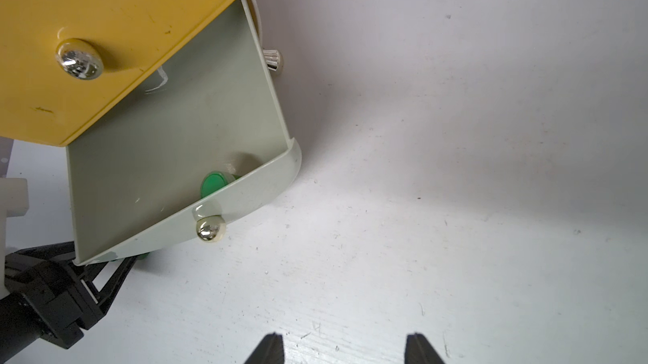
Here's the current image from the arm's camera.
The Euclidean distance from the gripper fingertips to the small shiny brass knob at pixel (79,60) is 22 cm.
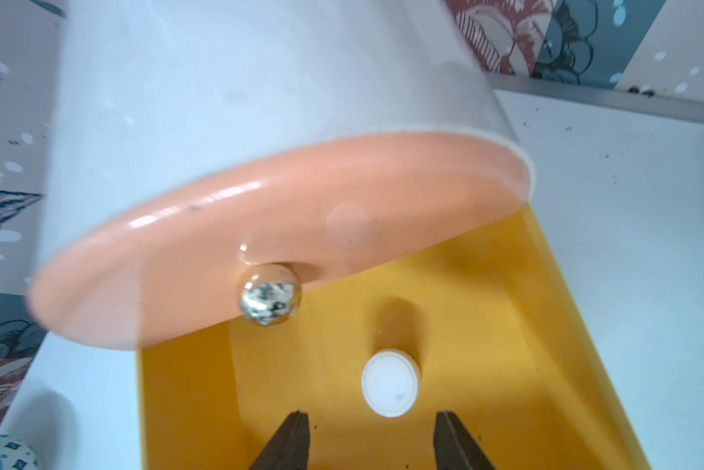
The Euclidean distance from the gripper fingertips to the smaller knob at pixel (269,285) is 5 cm.
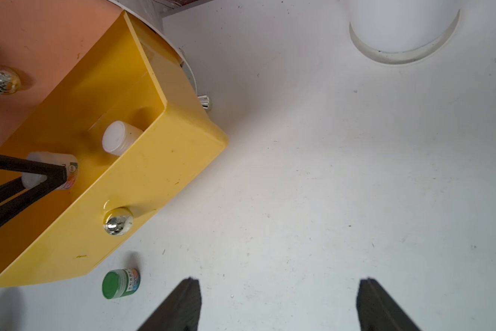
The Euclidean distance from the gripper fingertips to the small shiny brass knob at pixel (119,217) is 18 cm.
